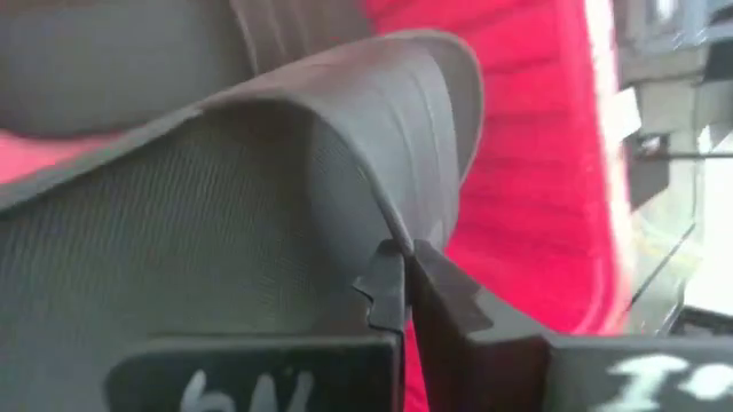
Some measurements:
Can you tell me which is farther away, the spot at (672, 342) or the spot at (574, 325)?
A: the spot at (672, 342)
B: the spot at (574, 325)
B

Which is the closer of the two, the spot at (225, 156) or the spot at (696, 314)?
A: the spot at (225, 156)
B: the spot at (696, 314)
A

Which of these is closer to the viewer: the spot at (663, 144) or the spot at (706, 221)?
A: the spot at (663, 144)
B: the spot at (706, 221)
A

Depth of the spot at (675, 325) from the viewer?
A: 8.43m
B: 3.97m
B

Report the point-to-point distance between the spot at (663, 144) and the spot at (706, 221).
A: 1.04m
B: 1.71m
B

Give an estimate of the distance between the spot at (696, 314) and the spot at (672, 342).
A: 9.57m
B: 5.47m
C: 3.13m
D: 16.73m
B

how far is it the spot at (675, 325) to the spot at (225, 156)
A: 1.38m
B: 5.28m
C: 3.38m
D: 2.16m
B

